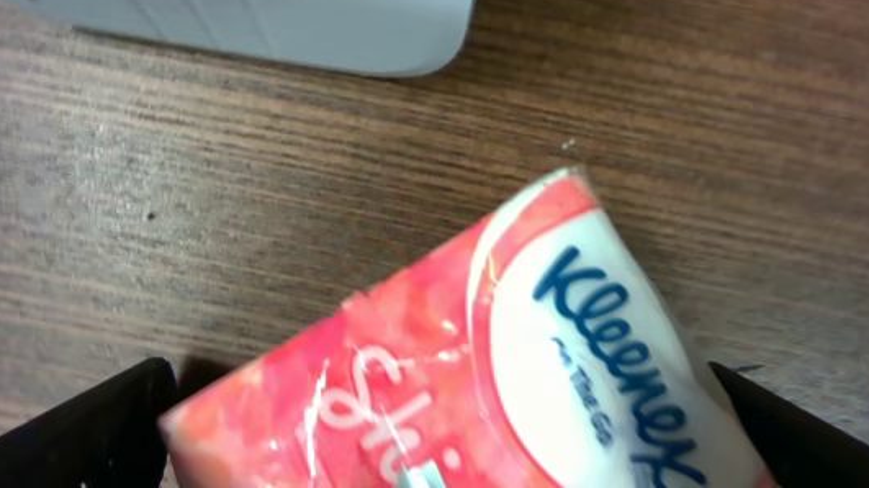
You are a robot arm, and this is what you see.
In the eye-in-hand camera, the up/down gap between the gripper's aim and the red packet is two centimetres up.
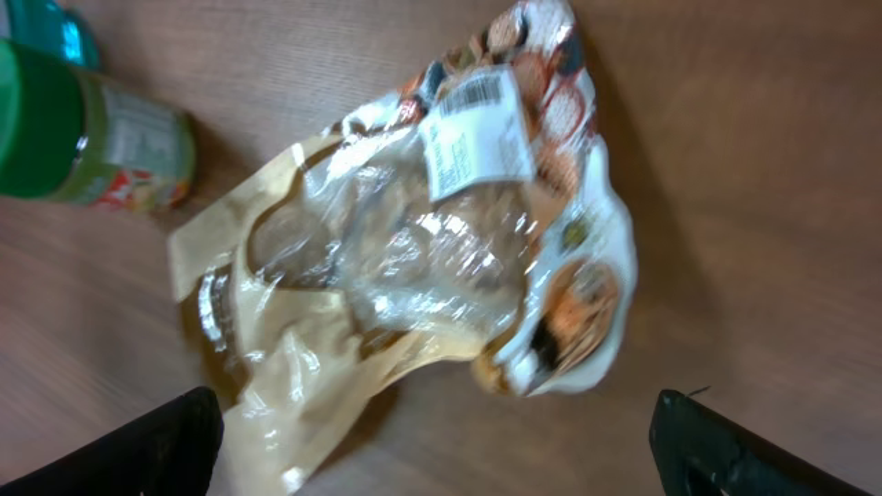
In the eye-in-hand camera, the up/down gap between the gripper's aim and the green bottle seen at (97, 143) is three centimetres up.
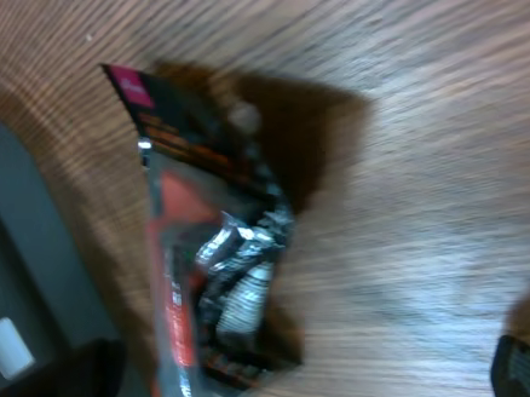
In the eye-in-hand camera, the up/down gap between the gripper's aim and the packet is two centimetres up.
